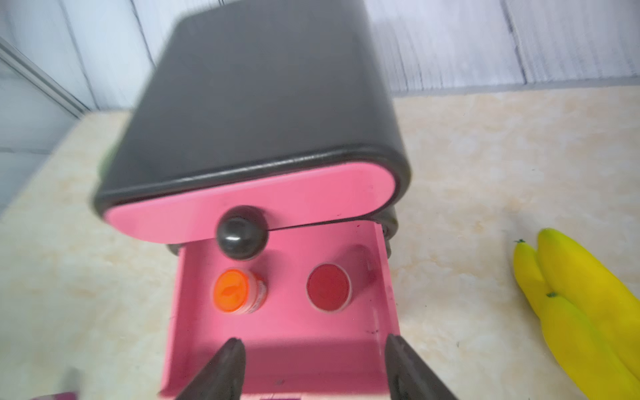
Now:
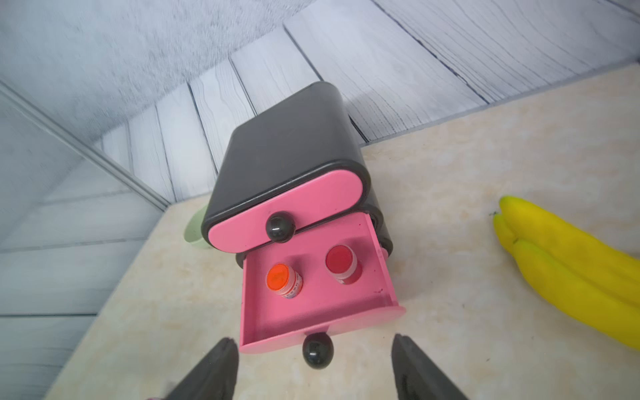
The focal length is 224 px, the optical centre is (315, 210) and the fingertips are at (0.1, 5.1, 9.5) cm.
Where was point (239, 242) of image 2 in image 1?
[167, 232]
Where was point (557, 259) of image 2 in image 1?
[606, 340]
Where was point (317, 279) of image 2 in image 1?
[289, 293]
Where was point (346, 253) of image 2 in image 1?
[339, 283]
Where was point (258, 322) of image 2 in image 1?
[196, 340]
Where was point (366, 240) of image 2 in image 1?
[371, 259]
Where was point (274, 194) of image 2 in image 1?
[238, 179]
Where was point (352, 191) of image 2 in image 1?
[374, 194]
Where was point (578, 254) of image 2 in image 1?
[635, 343]
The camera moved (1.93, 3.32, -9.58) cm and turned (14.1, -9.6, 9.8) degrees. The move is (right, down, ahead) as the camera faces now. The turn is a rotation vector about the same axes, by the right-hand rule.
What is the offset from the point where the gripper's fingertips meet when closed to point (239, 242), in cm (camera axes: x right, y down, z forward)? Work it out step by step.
In image 1: (167, 232)
Lens distortion: small
With the camera's turn undone = (167, 232) rotated by (-14.1, 9.6, -9.8) degrees = (218, 307)
Parallax in y = 307 - 242 = 65 px
Pixels from centre = 307 - 210 = 97 px
Depth = (focal length · move down - pixels from centre · move ahead) / parallax = (224 · 3.32 - 97 · (-9.58)) / 65 = (743.68 - (-929.26)) / 65 = 1672.94 / 65 = 25.7 cm
Right of the camera ≈ -8.8 cm
Down from the camera ≈ 3.4 cm
Offset = (right, down, depth) - fingertips = (-8.8, 3.4, 25.7) - (0.1, 5.1, 9.5) = (-8.9, -1.7, 16.2) cm
Would closing now pinch that exact spot? no
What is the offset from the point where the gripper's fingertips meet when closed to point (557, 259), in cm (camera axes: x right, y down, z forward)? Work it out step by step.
In image 1: (606, 340)
Lens distortion: small
With the camera's turn undone = (606, 340) rotated by (-14.1, 9.6, -9.8) degrees = (867, 404)
Parallax in x = 867 - 557 = 310 px
Pixels from centre = 867 - 315 = 552 px
Depth = (focal length · move right - pixels from centre · move ahead) / parallax = (224 · 1.93 - 552 · (-9.58)) / 310 = (432.32 - (-5288.16)) / 310 = 5720.48 / 310 = 18.5 cm
Right of the camera ≈ 20.0 cm
Down from the camera ≈ 3.7 cm
Offset = (right, down, depth) - fingertips = (20.0, 3.7, 18.5) - (0.1, 5.1, 9.5) = (19.9, -1.4, 9.0) cm
Would closing now pinch that exact spot? no
